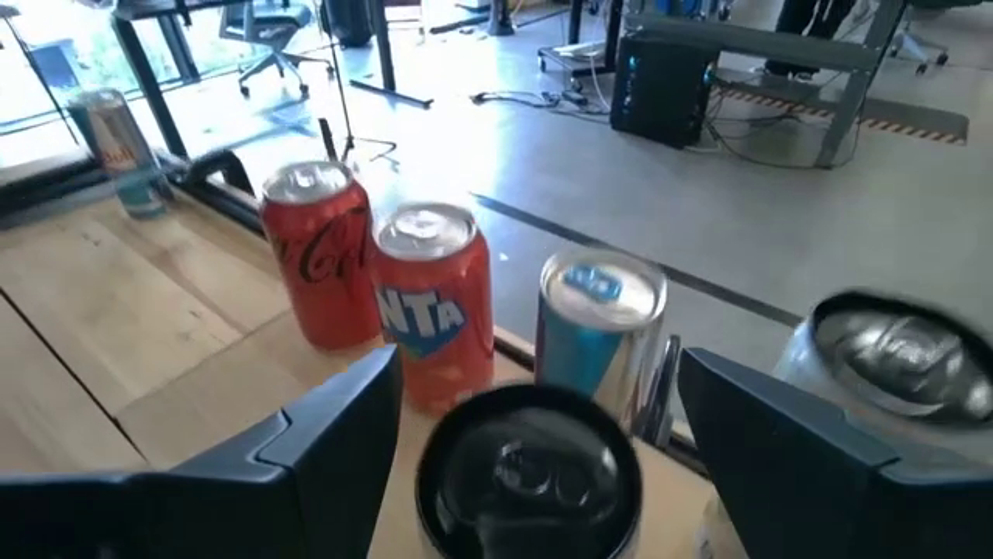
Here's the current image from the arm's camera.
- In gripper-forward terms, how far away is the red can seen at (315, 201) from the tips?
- 19.1cm
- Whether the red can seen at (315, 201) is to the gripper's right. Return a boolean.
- false
